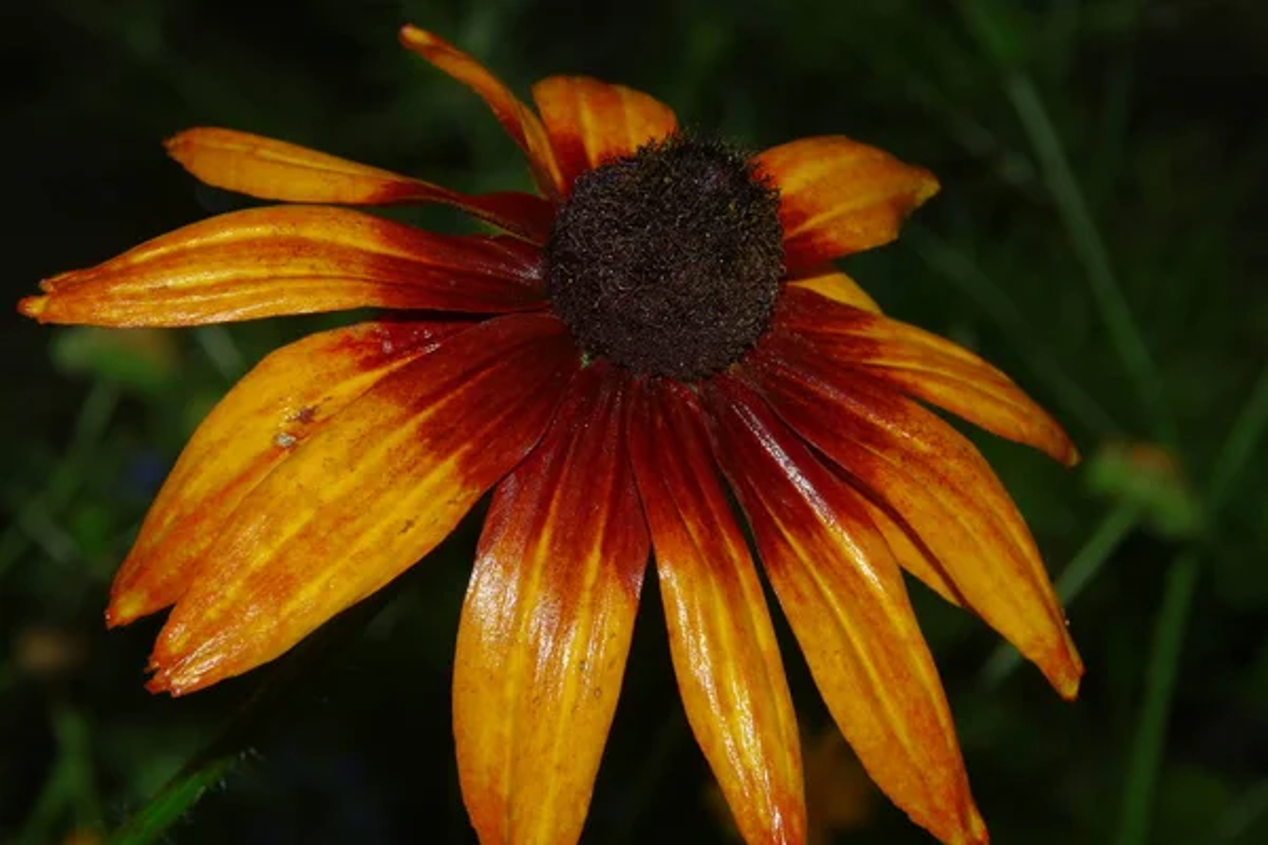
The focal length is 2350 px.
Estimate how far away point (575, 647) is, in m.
0.149
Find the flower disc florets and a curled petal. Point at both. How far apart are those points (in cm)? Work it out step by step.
Flower disc florets: pixel (668, 258), depth ≈ 16.4 cm
Curled petal: pixel (290, 273), depth ≈ 15.7 cm
Offset across the image ≈ 2.5 cm
Depth offset = 16.4 − 15.7 = 0.7 cm
Total distance = √(offset across the image² + depth offset²) = √(2.5² + 0.7²) = 2.6 cm
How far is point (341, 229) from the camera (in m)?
0.162
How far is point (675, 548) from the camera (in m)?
0.157
